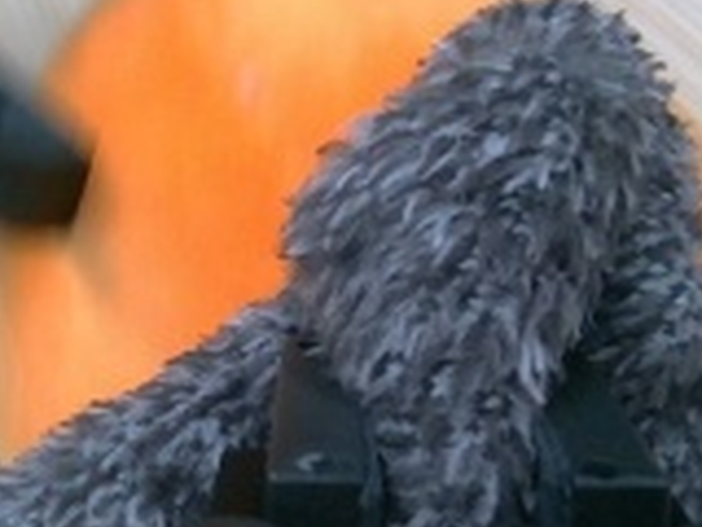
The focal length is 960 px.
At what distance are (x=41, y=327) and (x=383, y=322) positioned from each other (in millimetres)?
44

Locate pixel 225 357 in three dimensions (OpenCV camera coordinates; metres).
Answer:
(-0.012, 0.009, 0.094)

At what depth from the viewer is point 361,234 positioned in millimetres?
87

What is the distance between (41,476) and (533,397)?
4.5 cm

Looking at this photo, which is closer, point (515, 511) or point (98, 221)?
point (515, 511)

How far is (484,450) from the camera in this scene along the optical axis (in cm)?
7.9

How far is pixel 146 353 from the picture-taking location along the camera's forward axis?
0.10 m

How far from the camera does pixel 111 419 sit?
0.09 meters

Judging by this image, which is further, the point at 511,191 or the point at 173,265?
the point at 173,265

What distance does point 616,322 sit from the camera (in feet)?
0.30

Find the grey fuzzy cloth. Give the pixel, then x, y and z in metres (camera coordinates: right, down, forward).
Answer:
[497,349], at (0.012, 0.007, 0.082)

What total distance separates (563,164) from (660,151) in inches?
0.50

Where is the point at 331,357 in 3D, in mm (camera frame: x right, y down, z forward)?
(-2, 9, 88)

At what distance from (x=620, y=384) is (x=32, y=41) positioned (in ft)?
0.85

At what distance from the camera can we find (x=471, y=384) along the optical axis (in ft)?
0.27

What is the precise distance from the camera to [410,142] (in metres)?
0.09

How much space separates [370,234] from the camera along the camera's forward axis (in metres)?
0.09

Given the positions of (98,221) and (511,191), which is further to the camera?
(98,221)
